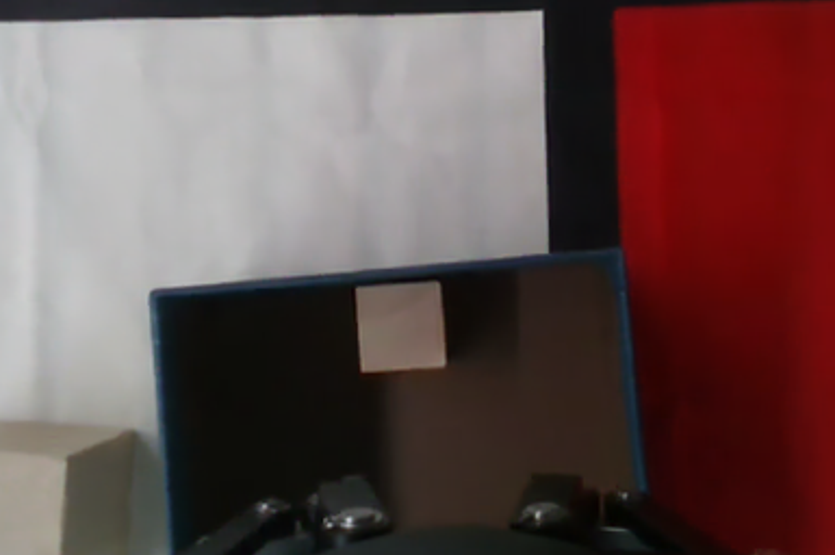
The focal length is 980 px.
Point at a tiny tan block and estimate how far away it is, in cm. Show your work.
Position in the image: (402, 337)
Edge pixels: (357, 330), (444, 323)
Apparent size = √((444 − 357)² + (330 − 323)²) = 87 px
Physical size ≈ 3.0 cm
Depth = focal length × physical size / apparent size = 980 × 3.0 / 87 = 33.8 cm
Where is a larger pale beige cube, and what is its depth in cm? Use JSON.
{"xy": [7, 491], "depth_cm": 30.6}
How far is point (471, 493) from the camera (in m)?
0.359
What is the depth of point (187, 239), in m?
0.369
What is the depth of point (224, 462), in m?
0.347
